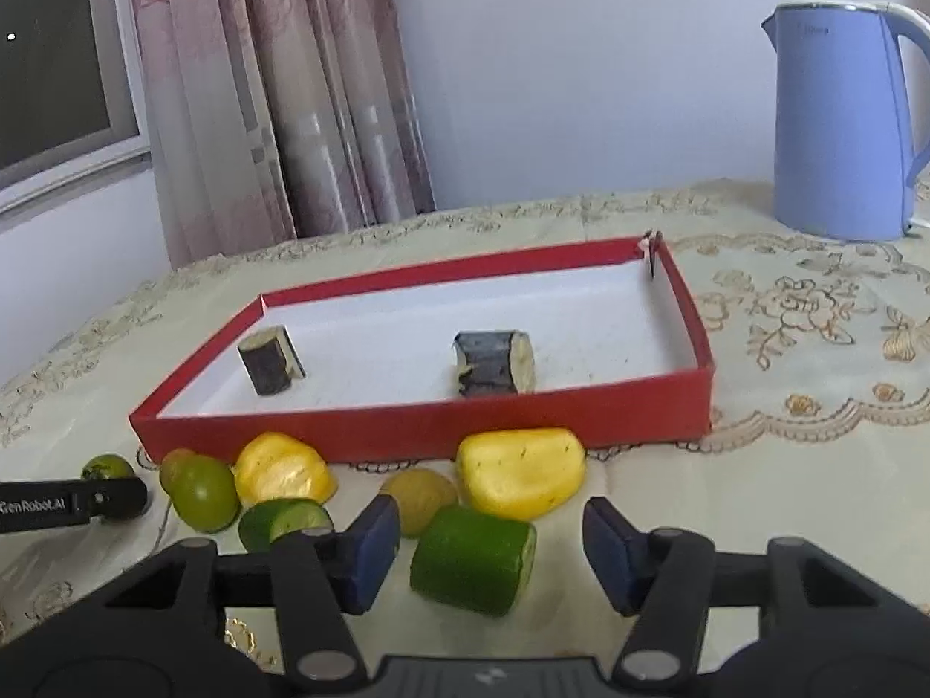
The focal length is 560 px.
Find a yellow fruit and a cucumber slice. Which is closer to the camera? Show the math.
Yellow fruit: at (277, 466), depth ≈ 23.2 cm
Cucumber slice: at (471, 560), depth ≈ 16.4 cm
Depths: 16.4 < 23.2
Closer: cucumber slice
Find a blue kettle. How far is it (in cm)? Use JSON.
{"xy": [847, 164], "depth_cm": 40.3}
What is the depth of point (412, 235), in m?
0.61
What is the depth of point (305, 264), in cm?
61.0
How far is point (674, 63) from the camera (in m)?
0.96
